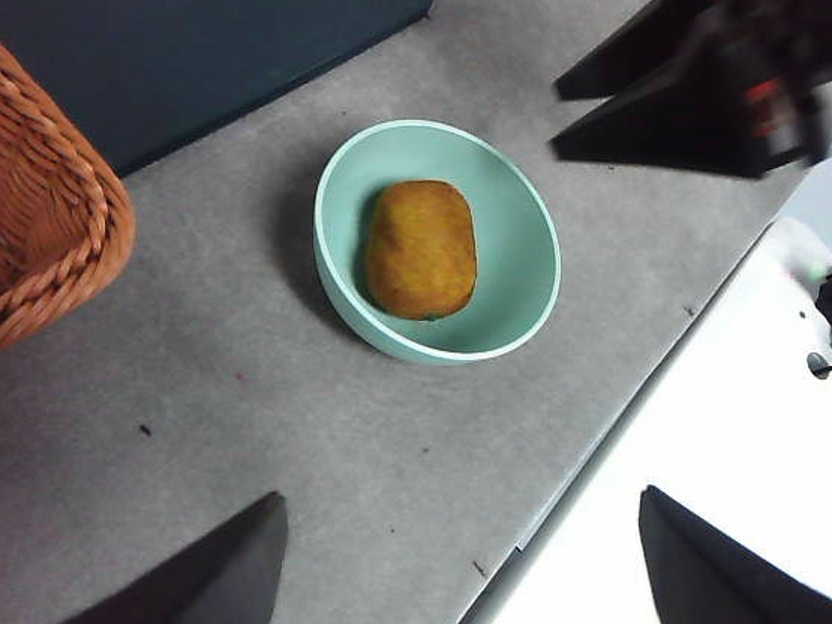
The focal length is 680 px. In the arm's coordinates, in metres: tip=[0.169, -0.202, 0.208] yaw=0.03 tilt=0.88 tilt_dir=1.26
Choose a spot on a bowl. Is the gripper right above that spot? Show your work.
Bowl: pixel (522, 270)
Where the gripper would land: (300, 604)
Gap right in the image ≈ 0.089 m
Gap up in the image ≈ 0.157 m
Image right, in the arm's axes = (cos(yaw), sin(yaw)) = (cos(0.03), sin(0.03)) = (1.000, 0.030)
Image up, in the arm's axes = (-sin(yaw), cos(yaw)) = (-0.030, 1.000)
Move = gap right · image right + gap up · image up = 0.089 · (1.000, 0.030) + 0.157 · (-0.030, 1.000) = (0.084, 0.160) m
Goal = tip + move = (0.169, -0.202) + (0.084, 0.160) = (0.253, -0.042) m
Distance to move = √(0.084² + 0.160²) = 0.181 m
Lined up (within 0.02 m)? 0.181 ≥ 0.02, so no
